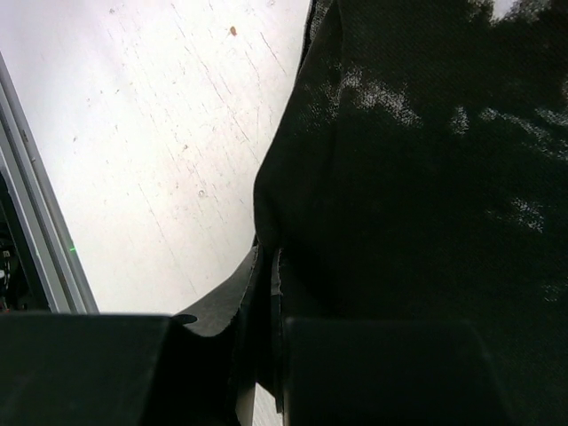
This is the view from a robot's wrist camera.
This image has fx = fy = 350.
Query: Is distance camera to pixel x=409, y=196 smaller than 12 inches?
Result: Yep
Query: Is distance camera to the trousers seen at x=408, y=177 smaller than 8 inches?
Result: Yep
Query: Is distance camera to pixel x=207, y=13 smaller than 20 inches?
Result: Yep
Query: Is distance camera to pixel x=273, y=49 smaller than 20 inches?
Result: Yep
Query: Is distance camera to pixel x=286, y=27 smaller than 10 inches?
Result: Yep
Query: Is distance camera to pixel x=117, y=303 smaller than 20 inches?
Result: Yep
